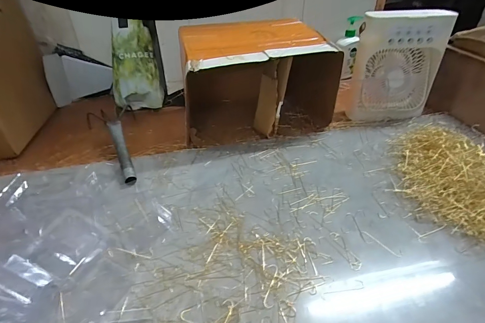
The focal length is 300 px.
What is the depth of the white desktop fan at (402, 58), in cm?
75.3
